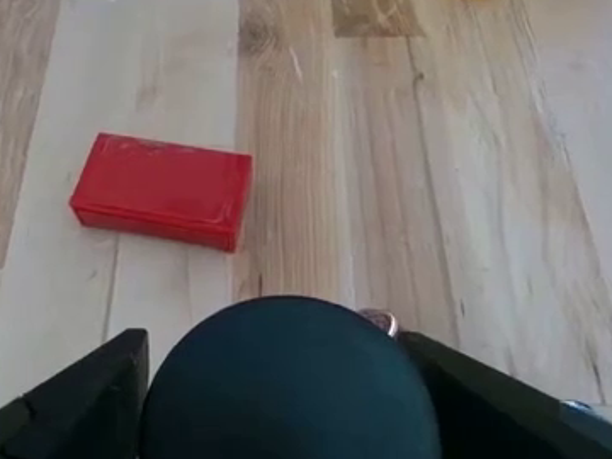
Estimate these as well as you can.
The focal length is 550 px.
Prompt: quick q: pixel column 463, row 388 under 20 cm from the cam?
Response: yep

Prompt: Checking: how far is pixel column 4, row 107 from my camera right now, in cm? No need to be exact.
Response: Somewhere near 23 cm.

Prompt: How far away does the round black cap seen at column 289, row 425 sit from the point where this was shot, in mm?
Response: It's about 81 mm away.

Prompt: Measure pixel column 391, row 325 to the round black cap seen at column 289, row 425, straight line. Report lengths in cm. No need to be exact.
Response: roughly 11 cm

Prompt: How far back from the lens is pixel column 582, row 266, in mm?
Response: About 214 mm from the camera.

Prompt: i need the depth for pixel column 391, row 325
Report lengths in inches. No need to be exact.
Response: Looks like 8 in.

